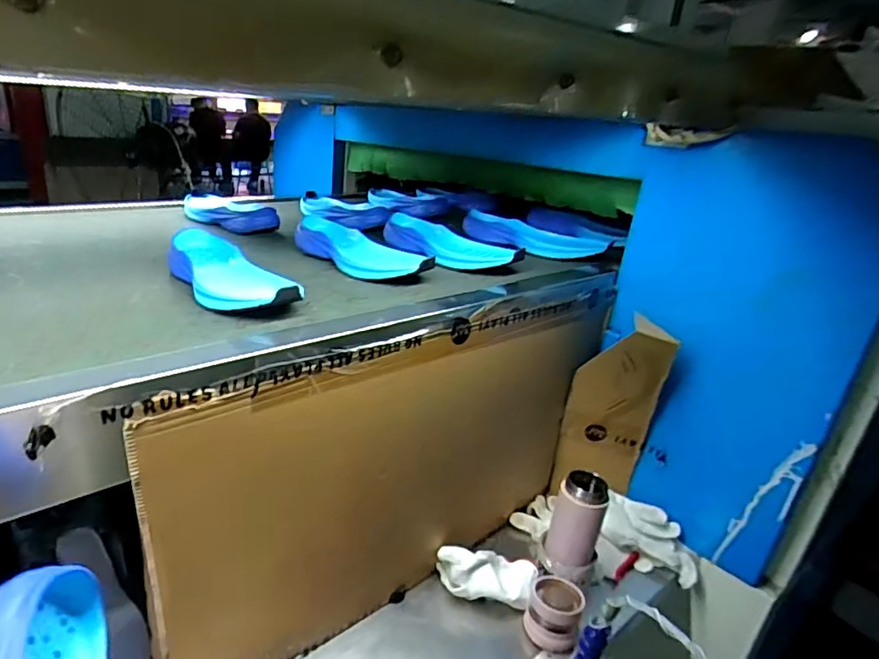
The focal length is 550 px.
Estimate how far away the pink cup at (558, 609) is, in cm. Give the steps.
Edge pixels: (559, 577), (542, 651)
Actual size ≈ 10.0 cm
Size in pixels = √((559 - 542)² + (651 - 577)²) = 76 px
Distance from the camera = focal length · actual size / size in pixels = 550 · 10.0 / 76 = 72.4 cm
